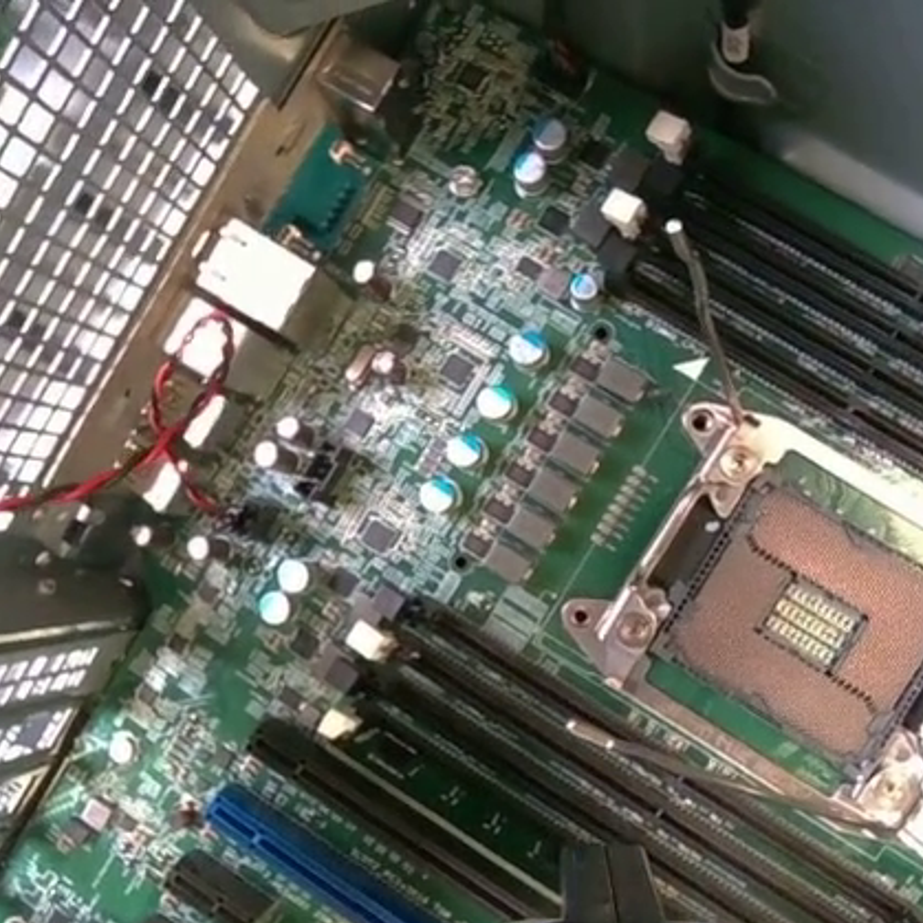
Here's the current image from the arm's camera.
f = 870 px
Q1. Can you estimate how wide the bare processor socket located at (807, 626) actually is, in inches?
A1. 2

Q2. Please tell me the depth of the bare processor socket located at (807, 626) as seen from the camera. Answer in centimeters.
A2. 21

